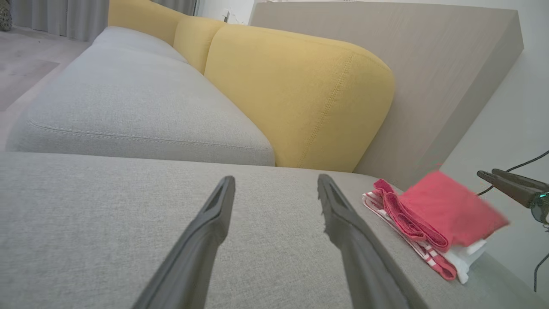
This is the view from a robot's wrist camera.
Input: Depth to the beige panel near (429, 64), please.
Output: That's 62.6cm.
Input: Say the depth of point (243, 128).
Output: That's 60.4cm.
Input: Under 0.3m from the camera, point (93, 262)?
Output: Yes
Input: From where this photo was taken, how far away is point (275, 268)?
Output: 19.2cm or so.
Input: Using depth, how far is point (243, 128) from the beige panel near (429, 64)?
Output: About 60.1cm, straight-line.
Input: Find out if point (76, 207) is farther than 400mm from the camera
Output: No
